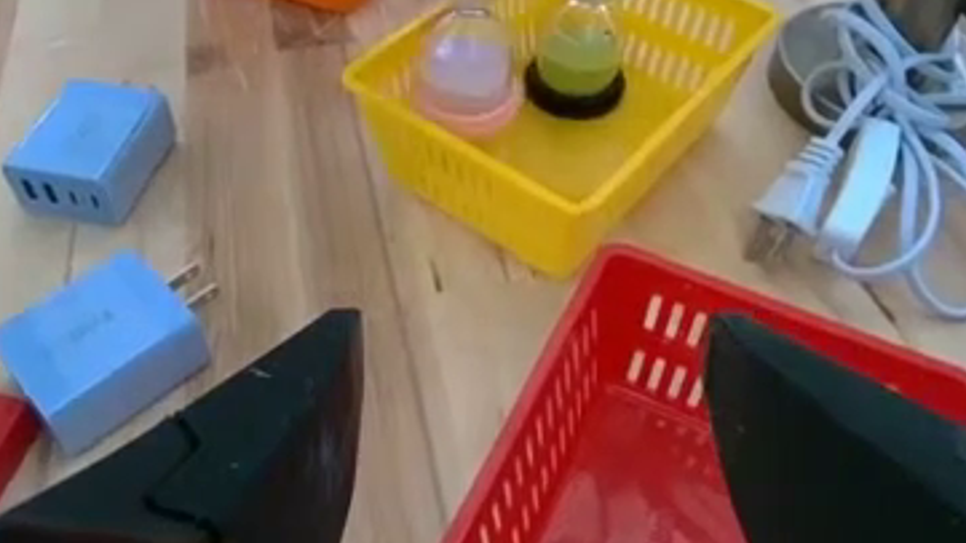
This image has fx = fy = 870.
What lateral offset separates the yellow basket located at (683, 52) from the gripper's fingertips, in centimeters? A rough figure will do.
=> Right by 9 centimeters
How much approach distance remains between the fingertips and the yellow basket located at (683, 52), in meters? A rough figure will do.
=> 0.28 meters
